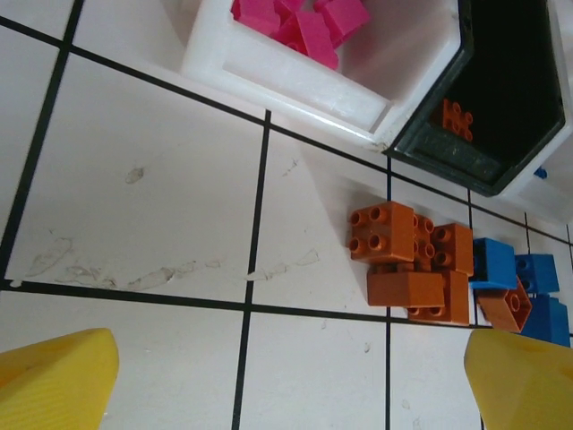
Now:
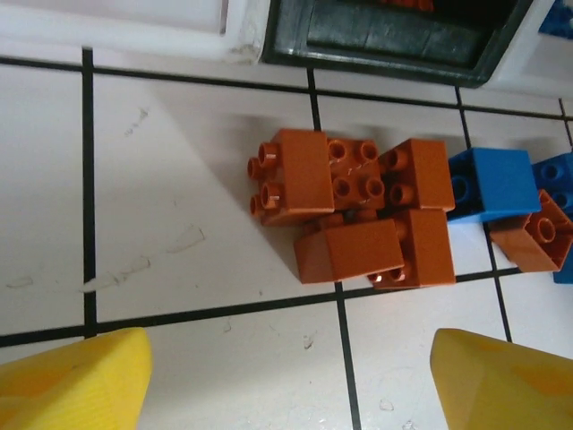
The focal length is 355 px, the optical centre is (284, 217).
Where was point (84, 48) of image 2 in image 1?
[267, 110]
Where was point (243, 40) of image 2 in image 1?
[382, 140]
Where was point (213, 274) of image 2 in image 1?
[320, 286]
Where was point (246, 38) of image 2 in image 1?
[384, 139]
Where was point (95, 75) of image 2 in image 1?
[270, 130]
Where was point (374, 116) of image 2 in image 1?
[421, 199]
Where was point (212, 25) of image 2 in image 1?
[367, 126]
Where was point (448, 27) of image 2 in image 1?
[486, 158]
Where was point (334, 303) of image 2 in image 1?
[384, 324]
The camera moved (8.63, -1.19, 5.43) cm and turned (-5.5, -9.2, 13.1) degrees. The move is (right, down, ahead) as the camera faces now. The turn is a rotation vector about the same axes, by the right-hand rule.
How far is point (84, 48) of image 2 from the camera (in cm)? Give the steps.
In image 1: (267, 110)
Lens distortion: small
Corrected for the turn = (267, 110) rotated by (5.5, 9.2, -13.1) degrees = (295, 72)
Parallax in x = 295 - 84 = 211 px
Pixels from centre = 295 - 284 = 11 px
Depth = (focal length * move right - pixels from centre * move ahead) / parallax = (355 * 8.63 - 11 * 5.43) / 211 = (3063.65 - 59.73) / 211 = 3003.92 / 211 = 14.2 cm
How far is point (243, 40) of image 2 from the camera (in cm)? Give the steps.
In image 1: (382, 140)
Lens distortion: small
Corrected for the turn = (382, 140) rotated by (5.5, 9.2, -13.1) degrees = (424, 69)
Parallax in x = 424 - 243 = 181 px
Pixels from centre = 424 - 284 = 140 px
Depth = (focal length * move right - pixels from centre * move ahead) / parallax = (355 * 8.63 - 140 * 5.43) / 181 = (3063.65 - 760.2) / 181 = 2303.45 / 181 = 12.7 cm
